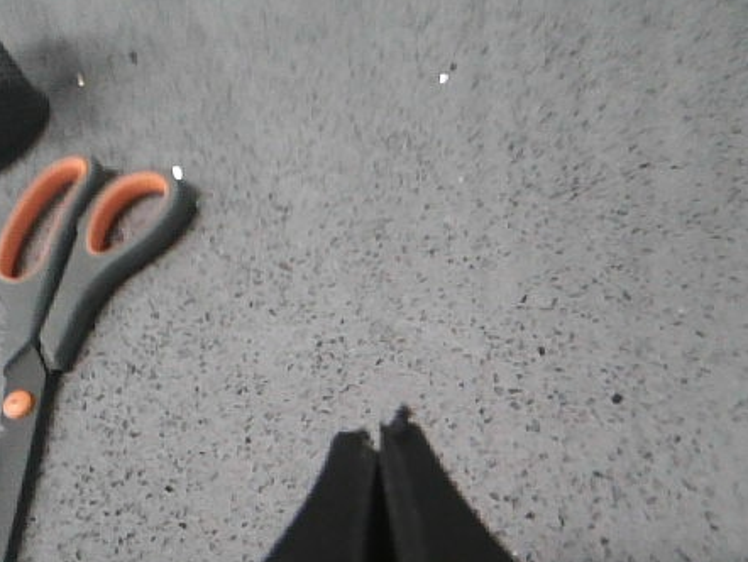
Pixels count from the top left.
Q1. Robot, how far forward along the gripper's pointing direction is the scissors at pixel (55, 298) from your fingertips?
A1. Looks like 0.189m.

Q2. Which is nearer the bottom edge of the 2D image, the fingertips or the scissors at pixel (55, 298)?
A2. The fingertips are closer to the bottom edge than the scissors at pixel (55, 298).

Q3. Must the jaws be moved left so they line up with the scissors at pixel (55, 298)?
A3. yes

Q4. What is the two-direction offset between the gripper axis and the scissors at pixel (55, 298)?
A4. You'd move 0.120m to the left and 0.050m down.

